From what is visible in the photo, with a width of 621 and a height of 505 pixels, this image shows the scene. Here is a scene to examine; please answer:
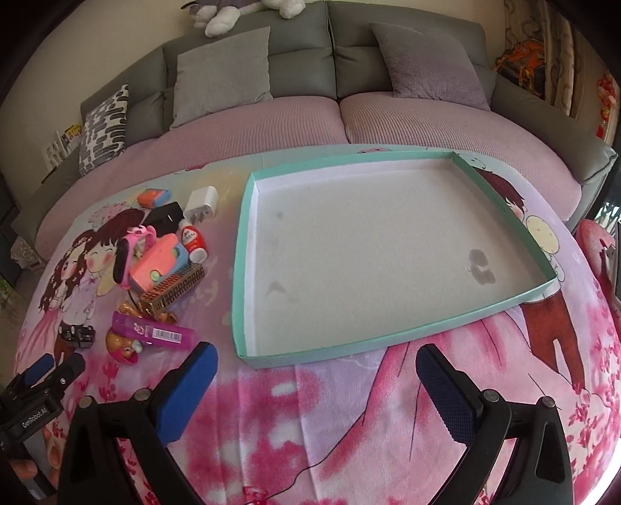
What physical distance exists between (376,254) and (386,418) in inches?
5.60

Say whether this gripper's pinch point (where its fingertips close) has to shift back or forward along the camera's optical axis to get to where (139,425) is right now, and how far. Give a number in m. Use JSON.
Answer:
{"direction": "back", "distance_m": 0.083}

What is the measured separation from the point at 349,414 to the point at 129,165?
2.868ft

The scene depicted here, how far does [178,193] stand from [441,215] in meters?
0.393

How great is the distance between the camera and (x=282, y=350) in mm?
177

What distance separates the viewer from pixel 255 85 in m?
0.620

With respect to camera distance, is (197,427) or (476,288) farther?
(476,288)

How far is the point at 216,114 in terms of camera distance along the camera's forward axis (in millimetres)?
631

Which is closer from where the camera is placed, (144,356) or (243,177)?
(144,356)

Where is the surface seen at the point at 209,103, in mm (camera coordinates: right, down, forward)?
(-372, -604, 623)

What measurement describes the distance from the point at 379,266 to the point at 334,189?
0.410 ft

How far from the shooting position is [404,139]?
0.409 meters

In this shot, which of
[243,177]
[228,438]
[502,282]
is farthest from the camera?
[243,177]

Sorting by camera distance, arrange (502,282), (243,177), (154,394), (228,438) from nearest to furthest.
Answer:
1. (154,394)
2. (228,438)
3. (502,282)
4. (243,177)

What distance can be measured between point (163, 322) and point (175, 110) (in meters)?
0.893

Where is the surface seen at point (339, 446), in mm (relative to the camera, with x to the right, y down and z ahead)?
(17, 116, 130)

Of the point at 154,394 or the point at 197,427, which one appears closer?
the point at 154,394

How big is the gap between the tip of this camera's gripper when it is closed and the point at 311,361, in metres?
0.044

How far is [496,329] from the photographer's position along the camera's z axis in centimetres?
15.7

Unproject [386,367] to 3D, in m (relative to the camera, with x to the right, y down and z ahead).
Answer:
(0.053, 0.068, 0.161)

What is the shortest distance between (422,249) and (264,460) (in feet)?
0.732

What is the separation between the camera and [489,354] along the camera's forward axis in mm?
147

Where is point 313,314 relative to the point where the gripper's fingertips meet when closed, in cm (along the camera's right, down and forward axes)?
(-0.2, -0.4, 6.2)

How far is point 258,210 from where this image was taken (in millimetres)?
276

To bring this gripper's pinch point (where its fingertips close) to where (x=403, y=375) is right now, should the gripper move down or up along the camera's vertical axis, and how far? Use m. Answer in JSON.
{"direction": "down", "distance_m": 0.037}

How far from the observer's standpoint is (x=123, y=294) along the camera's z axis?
229 millimetres

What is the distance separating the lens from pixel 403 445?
4.87 inches
